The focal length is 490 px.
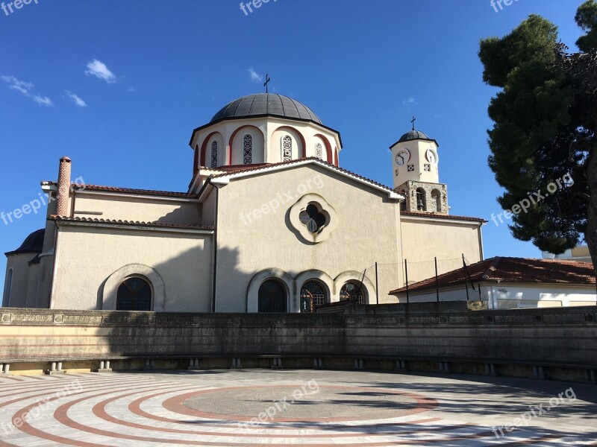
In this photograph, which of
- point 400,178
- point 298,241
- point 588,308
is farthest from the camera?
point 400,178

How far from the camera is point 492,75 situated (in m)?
17.7

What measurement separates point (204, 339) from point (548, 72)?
15081 millimetres

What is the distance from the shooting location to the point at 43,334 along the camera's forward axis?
54.1 feet

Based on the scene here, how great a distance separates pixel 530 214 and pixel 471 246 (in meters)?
12.9

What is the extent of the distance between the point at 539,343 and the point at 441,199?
20301mm

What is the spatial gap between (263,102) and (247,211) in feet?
33.5

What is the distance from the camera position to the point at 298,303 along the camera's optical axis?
75.4 feet

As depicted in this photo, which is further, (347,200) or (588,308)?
(347,200)

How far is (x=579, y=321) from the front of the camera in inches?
541

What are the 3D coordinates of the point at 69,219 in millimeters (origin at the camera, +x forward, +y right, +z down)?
(20281, -9489, -170)

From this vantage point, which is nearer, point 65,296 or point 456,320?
point 456,320

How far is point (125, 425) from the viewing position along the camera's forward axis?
770 cm

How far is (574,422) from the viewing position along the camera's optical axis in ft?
26.6

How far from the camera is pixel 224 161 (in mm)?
29188

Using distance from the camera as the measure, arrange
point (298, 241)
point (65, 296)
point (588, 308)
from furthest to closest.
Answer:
1. point (298, 241)
2. point (65, 296)
3. point (588, 308)

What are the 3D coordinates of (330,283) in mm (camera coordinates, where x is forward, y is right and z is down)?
(23688, 1568, 2901)

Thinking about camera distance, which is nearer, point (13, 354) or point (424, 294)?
point (13, 354)

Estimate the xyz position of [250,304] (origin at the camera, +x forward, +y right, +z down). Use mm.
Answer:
(22188, -2177, 3663)

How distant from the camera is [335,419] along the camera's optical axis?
8.27 meters

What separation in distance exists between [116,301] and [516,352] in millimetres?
15479

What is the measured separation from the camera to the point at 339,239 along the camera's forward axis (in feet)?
80.6

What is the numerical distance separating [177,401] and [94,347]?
8.57 meters
